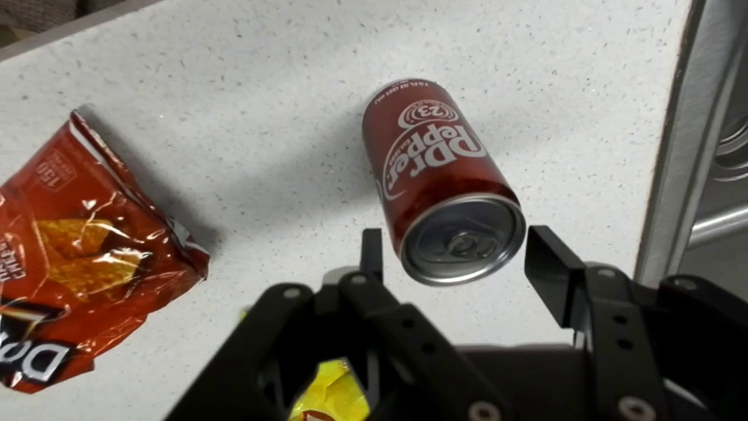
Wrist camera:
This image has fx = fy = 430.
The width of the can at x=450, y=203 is 5.1 cm.
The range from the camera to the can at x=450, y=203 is 16.7 cm.
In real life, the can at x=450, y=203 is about 11.0 cm long.
